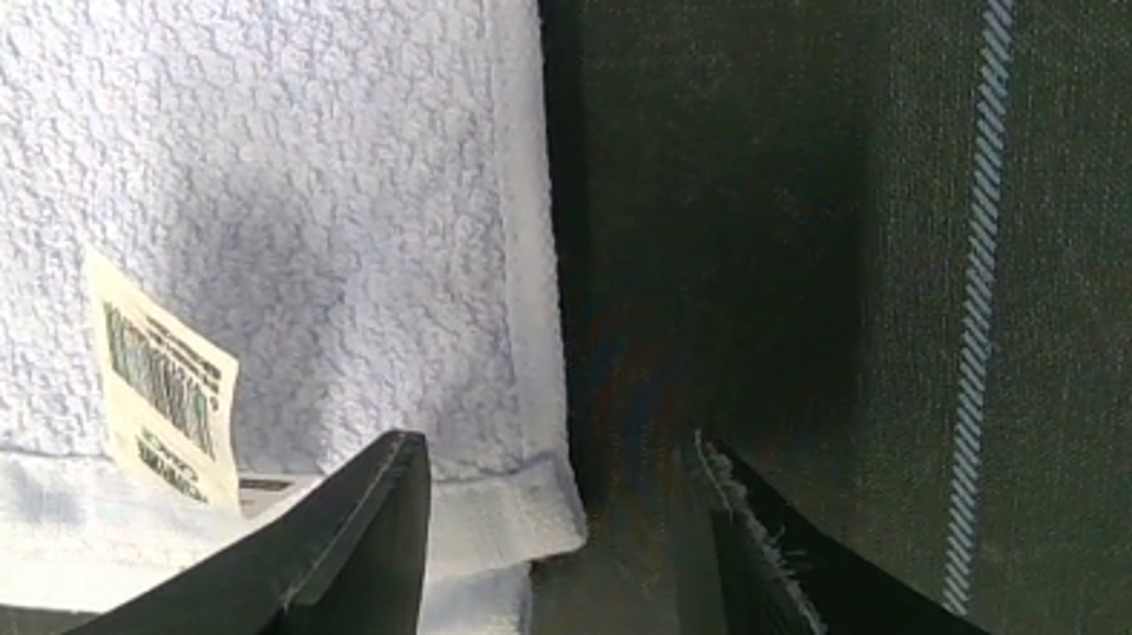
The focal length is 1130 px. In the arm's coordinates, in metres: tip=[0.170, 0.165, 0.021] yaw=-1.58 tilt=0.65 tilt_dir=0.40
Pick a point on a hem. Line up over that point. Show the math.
Hem: pixel (507, 507)
Where the gripper would land: (565, 450)
Offset right in the image ~ -0.008 m
Offset up in the image ~ -0.008 m
Image right, in the arm's axes = (cos(yaw), sin(yaw)) = (cos(-1.58), sin(-1.58)) = (-0.009, -1.000)
Image up, in the arm's axes = (-sin(yaw), cos(yaw)) = (1.000, -0.009)
Move = offset right * image right + offset up * image up = -0.008 * (-0.009, -1.000) + (-0.008) * (1.000, -0.009) = (-0.008, 0.008) m
Target = tip + move = (0.170, 0.165) + (-0.008, 0.008) = (0.162, 0.173) m
Length of the move = sqrt((-0.008)**2 + 0.008**2) = 0.011 m
Lined up before the move (within 0.02 m)? 0.011 < 0.02, so yes
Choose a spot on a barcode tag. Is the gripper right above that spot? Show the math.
Barcode tag: pixel (165, 380)
Where the gripper would land: (565, 450)
Offset right in the image ~ -0.054 m
Offset up in the image ~ 0.011 m
Image right, in the arm's axes = (cos(yaw), sin(yaw)) = (cos(-1.58), sin(-1.58)) = (-0.009, -1.000)
Image up, in the arm's axes = (-sin(yaw), cos(yaw)) = (1.000, -0.009)
Move = offset right * image right + offset up * image up = -0.054 * (-0.009, -1.000) + 0.011 * (1.000, -0.009) = (0.011, 0.054) m
Target = tip + move = (0.170, 0.165) + (0.011, 0.054) = (0.181, 0.219) m
Length of the move = sqrt(0.011**2 + 0.054**2) = 0.055 m
Lined up (within 0.02 m)? 0.055 >= 0.02, so no
